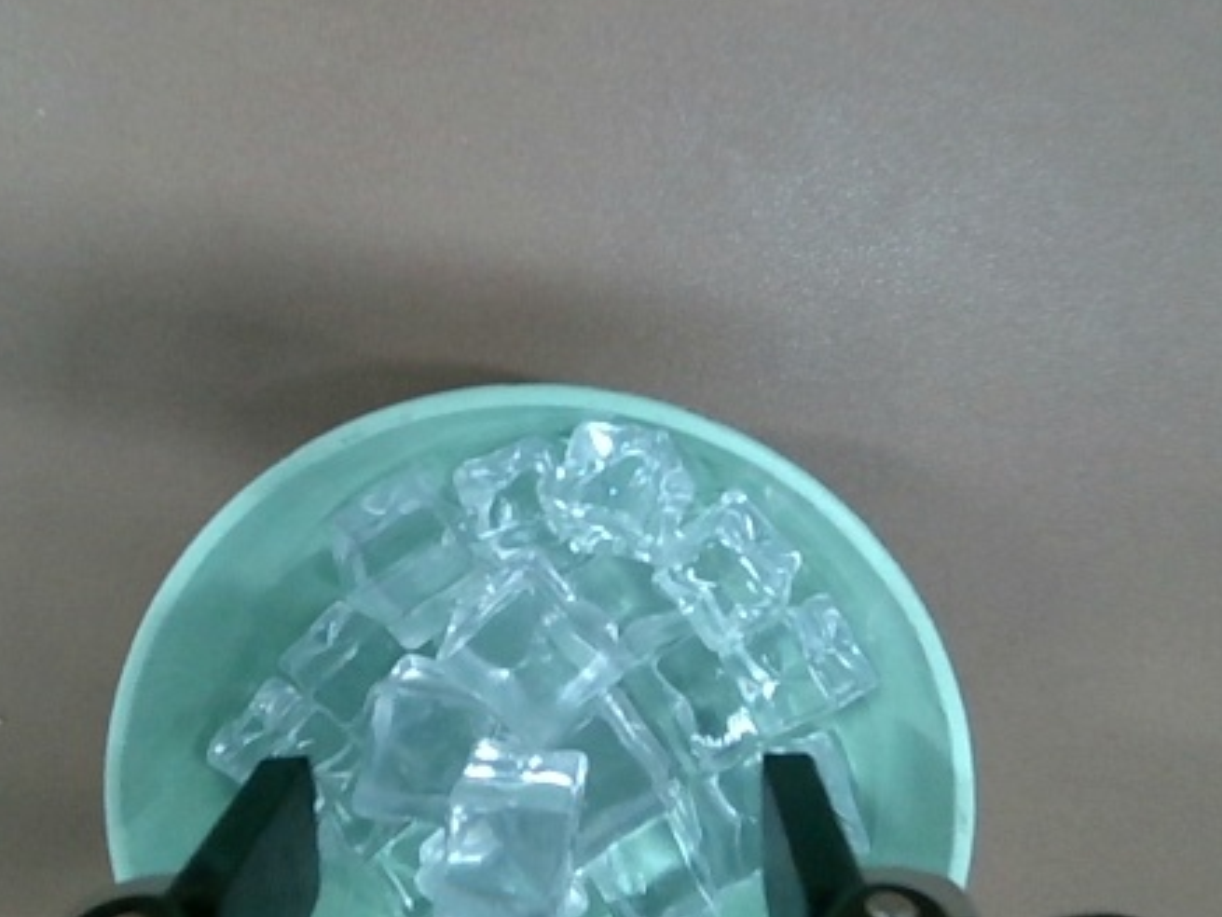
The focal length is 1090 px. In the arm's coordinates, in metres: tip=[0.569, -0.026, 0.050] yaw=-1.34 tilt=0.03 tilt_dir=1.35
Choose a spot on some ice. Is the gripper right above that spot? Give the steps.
Ice: at (501, 837)
Going straight down, the gripper lands at: (548, 728)
Offset right in the image ~ -0.009 m
Offset up in the image ~ -0.020 m
Image right, in the arm's axes = (cos(yaw), sin(yaw)) = (cos(-1.34), sin(-1.34)) = (0.229, -0.973)
Image up, in the arm's axes = (-sin(yaw), cos(yaw)) = (0.973, 0.229)
Move = offset right * image right + offset up * image up = -0.009 * (0.229, -0.973) + (-0.020) * (0.973, 0.229) = (-0.022, 0.004) m
Goal = tip + move = (0.569, -0.026) + (-0.022, 0.004) = (0.547, -0.022) m
Length of the move = sqrt((-0.022)**2 + 0.004**2) = 0.022 m
Lined up (within 0.02 m)? 0.022 >= 0.02, so no
